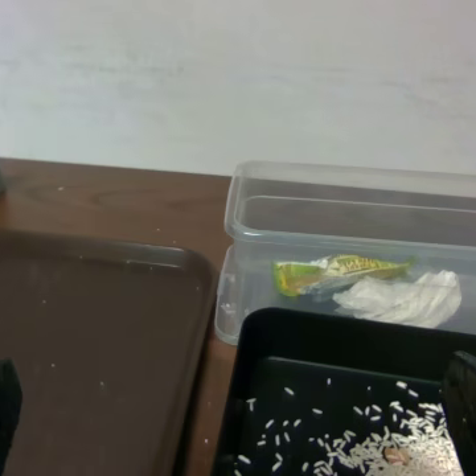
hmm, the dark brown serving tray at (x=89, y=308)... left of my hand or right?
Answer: Aligning the TCP with the dark brown serving tray at (x=89, y=308) requires a shift to the left.
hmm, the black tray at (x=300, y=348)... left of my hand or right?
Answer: Aligning the TCP with the black tray at (x=300, y=348) requires a shift to the right.
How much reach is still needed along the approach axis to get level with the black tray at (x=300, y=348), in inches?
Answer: Moving straight along its axis, the tool tip reaches the level of the black tray at (x=300, y=348) after 7.2in.
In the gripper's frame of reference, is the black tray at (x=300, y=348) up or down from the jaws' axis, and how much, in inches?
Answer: The up/down offset of the black tray at (x=300, y=348) from the tool axis, in gripper coordinates, is 5.3in down.
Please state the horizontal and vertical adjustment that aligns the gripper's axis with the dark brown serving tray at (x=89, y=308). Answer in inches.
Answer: To line the gripper up with the dark brown serving tray at (x=89, y=308) in its own frame, it should move 4.5in to the left and 5.3in down.
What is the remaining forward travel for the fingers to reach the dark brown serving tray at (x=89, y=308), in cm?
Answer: Along the tool axis, the dark brown serving tray at (x=89, y=308) sits beyond the tool tip by 23.1cm.
